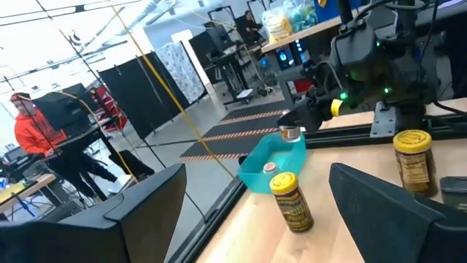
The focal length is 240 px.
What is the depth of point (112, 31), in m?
5.20
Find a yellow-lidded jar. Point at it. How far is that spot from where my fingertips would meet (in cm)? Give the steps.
Where the fingertips would meet: pixel (257, 175), depth ≈ 11.0 cm
Yellow-lidded jar: pixel (286, 190), depth ≈ 39.6 cm
Ahead = object depth - fingertip depth = 39.6 - 11.0 = 28.6 cm
Right of the fingertips ≈ 7.6 cm
Down from the fingertips ≈ 7.6 cm
Straight-line distance = sqrt(ahead^2 + right^2 + down^2) = sqrt(28.6^2 + 7.6^2 + 7.6^2) = 30.6 cm
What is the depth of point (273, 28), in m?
2.13
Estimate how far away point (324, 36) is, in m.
2.23
